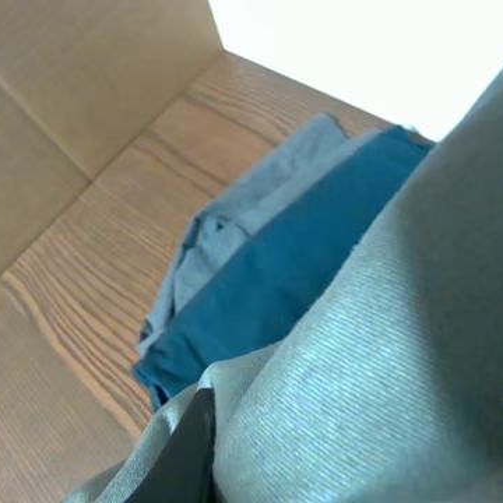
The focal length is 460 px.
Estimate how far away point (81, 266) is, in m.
0.437
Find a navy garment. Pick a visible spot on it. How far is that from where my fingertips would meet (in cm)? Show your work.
Where the fingertips would meet: pixel (227, 412), depth ≈ 9.5 cm
Navy garment: pixel (243, 313), depth ≈ 30.7 cm
Forward = object depth − fingertip depth = 30.7 − 9.5 = 21.2 cm
Right of the fingertips ≈ 0.9 cm
Down from the fingertips ≈ 0.8 cm
Distance = √(forward² + right² + down²) = √(21.2² + 0.9² + 0.8²) = 21.2 cm
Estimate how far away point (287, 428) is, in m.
0.064
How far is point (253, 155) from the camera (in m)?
0.445
